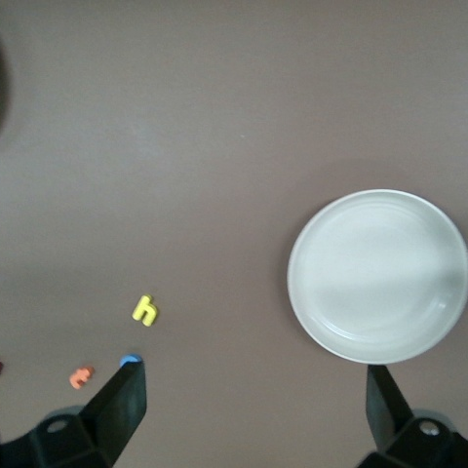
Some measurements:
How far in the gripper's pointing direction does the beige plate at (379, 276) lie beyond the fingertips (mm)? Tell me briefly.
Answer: 268 mm.
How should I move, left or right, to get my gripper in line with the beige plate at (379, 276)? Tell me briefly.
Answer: The answer is right.
